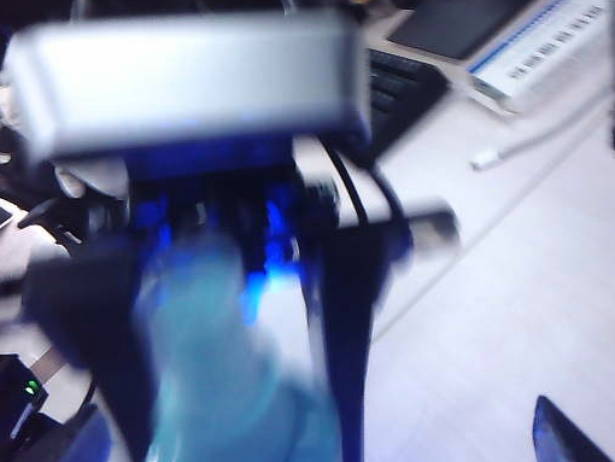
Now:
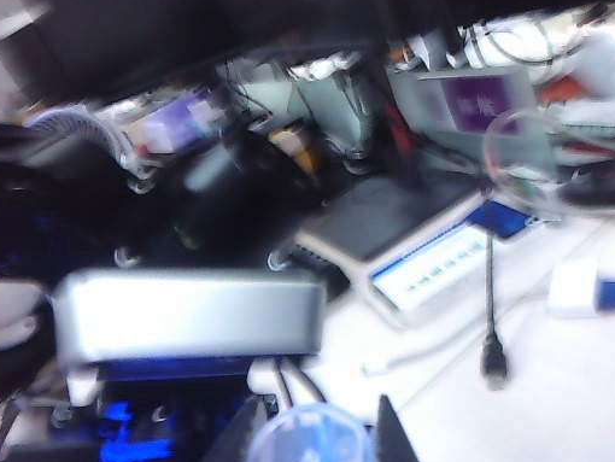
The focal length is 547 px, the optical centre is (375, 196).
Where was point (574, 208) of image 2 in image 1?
out of view
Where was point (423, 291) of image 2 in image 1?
[534, 72]
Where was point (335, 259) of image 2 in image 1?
[428, 61]
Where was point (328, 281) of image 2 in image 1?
[422, 83]
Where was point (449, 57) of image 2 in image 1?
out of view
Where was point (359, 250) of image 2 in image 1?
[454, 50]
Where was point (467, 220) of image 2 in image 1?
out of view
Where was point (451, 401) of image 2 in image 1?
[576, 179]
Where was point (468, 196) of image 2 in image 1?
out of view
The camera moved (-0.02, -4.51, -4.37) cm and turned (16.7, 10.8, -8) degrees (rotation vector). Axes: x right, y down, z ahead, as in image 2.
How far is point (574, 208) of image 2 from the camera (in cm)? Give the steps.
Match in image 1: out of view, so can't triangulate
Estimated depth ≈ 61.5 cm
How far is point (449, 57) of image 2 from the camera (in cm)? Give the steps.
Match in image 1: out of view, so can't triangulate
Estimated depth ≈ 78.1 cm
